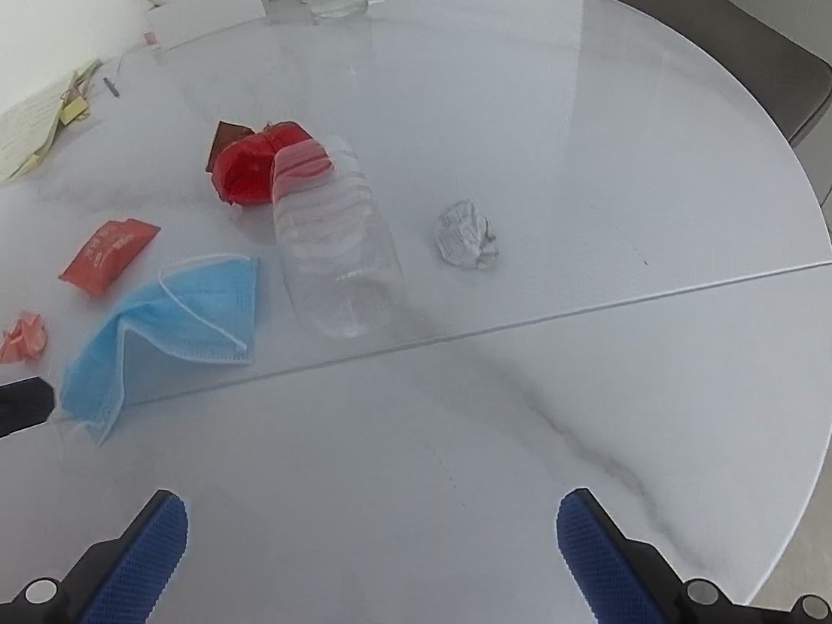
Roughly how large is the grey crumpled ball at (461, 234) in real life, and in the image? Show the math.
Real span ≈ 4.2 cm
Opposite edges: (450, 205), (476, 270)
Span in the image = sqrt((476 - 450)^2 + (270 - 205)^2) = 70 px
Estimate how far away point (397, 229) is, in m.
0.29
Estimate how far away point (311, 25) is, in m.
0.52
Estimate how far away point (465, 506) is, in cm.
20.6
